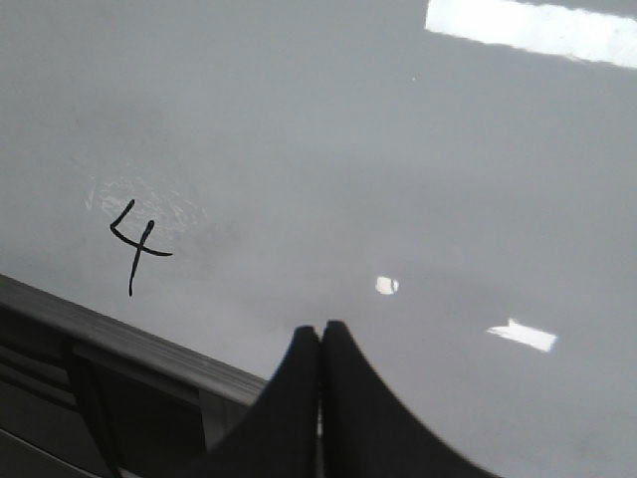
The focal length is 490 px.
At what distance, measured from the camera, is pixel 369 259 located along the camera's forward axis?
29.6 cm

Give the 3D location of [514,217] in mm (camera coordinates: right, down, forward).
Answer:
(108, -6, 277)

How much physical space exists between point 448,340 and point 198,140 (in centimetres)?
20.2

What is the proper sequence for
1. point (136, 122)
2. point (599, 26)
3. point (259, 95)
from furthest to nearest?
point (136, 122)
point (259, 95)
point (599, 26)

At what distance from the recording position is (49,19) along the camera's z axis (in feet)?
1.164

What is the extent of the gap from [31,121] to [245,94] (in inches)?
6.53

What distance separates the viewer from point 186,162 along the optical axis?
32.6 cm

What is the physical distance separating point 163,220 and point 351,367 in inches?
10.38

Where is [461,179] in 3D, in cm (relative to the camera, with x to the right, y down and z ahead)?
(8.1, -2.8, 28.4)

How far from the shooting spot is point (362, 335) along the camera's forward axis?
0.295 metres

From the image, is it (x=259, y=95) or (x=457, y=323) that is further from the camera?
(x=259, y=95)

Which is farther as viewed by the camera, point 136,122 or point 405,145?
point 136,122

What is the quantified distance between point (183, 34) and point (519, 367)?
295 mm

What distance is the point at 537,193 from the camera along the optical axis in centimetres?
27.4

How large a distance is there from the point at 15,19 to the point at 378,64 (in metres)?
0.275

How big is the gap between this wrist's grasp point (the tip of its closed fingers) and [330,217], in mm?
189

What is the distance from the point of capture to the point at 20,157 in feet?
1.171

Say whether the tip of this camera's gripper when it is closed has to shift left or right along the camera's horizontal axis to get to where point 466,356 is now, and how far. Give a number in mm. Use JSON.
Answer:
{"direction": "right", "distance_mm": 82}

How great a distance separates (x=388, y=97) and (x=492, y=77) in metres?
0.059

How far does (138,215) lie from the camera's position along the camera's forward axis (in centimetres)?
33.3

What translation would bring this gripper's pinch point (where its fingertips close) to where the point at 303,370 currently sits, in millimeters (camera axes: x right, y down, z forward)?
(-4, -5, -27)

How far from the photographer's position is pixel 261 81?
31.5cm

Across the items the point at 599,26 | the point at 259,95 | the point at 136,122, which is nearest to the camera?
the point at 599,26

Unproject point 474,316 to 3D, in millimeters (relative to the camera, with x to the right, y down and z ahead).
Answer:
(87, 50, 281)

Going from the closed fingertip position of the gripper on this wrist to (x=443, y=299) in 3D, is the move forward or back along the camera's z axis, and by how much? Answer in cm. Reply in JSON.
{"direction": "forward", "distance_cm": 16.8}

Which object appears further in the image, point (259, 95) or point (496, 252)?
point (259, 95)

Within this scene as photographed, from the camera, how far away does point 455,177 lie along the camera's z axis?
0.285 meters
